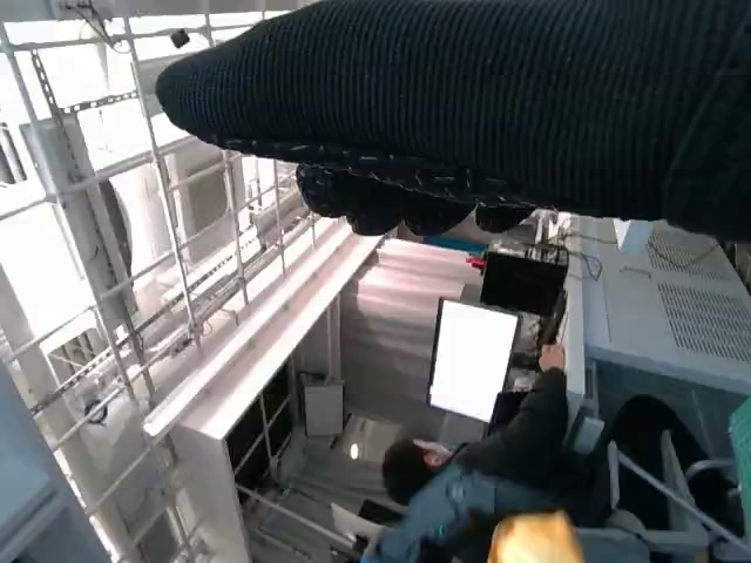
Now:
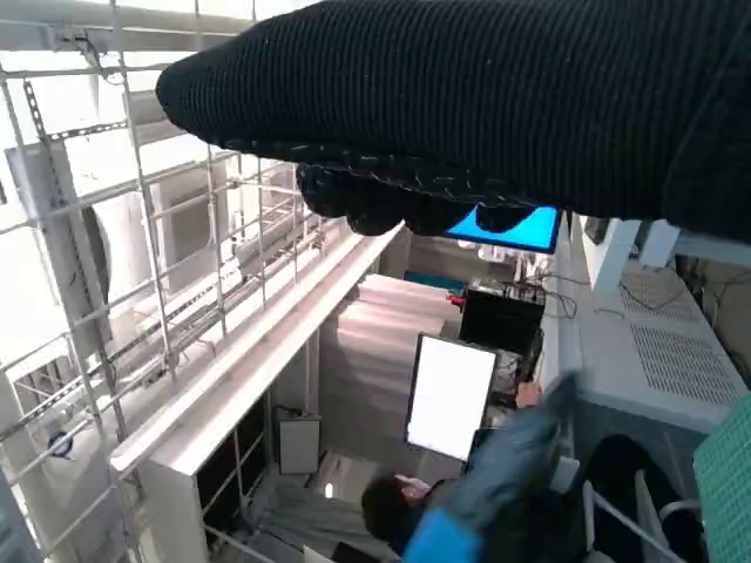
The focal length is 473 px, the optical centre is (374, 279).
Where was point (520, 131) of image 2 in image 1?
on the gripper
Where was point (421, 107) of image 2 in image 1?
on the gripper
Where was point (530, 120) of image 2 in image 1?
on the gripper
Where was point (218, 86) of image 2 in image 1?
on the gripper
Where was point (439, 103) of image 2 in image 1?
on the gripper
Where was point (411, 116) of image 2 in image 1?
on the gripper
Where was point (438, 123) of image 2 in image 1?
on the gripper
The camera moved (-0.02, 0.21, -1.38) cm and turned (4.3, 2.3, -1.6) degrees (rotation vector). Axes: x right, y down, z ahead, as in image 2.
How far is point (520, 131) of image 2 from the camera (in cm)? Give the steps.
Same point in image 1: it moves with the camera, so can't triangulate
Estimated depth ≈ 5.9 cm
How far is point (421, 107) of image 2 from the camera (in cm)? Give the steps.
Same point in image 1: it moves with the camera, so can't triangulate
Estimated depth ≈ 6.2 cm
